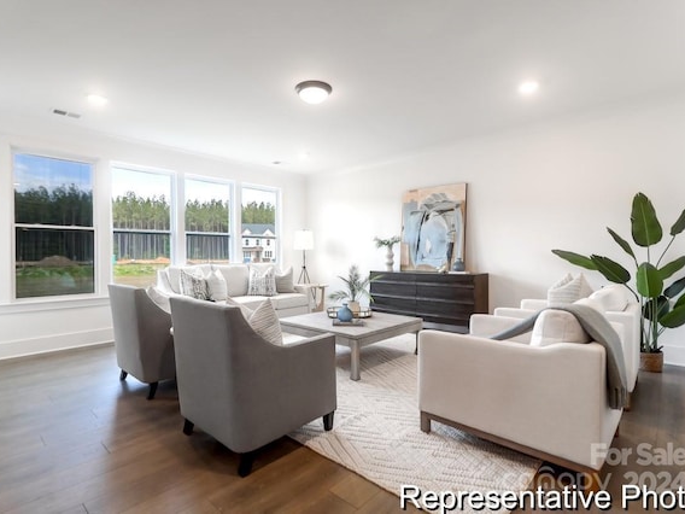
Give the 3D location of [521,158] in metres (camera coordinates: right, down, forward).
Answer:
(2.28, -1.26, 4.79)

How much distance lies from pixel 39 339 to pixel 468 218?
561 centimetres

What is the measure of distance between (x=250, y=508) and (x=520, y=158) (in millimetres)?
4795

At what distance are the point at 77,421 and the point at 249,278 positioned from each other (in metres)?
3.41

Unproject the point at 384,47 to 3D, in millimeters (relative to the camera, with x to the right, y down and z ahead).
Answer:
(311, -1589, 2808)

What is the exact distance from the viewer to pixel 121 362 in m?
3.12

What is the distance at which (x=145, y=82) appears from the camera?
10.8 feet

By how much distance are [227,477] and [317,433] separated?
0.62 meters

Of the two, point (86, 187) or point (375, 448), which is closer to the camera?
point (375, 448)

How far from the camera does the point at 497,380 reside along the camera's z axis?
1951 mm

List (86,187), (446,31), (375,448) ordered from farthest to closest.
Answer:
1. (86,187)
2. (446,31)
3. (375,448)

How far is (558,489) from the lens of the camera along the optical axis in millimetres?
1788

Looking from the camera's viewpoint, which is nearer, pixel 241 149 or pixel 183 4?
pixel 183 4

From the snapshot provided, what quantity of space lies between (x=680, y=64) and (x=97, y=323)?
6646 mm

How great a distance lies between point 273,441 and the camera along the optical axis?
199 cm

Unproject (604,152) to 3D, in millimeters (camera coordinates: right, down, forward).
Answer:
(2900, -1158, 4194)

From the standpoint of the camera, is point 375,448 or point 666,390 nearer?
point 375,448

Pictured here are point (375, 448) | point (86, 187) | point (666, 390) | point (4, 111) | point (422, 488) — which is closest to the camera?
point (422, 488)

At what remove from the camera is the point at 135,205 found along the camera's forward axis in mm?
5146

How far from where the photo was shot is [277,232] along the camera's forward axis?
7.02 m

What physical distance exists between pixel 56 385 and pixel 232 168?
410 centimetres

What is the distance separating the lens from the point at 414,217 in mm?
5729

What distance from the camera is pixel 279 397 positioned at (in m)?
1.97
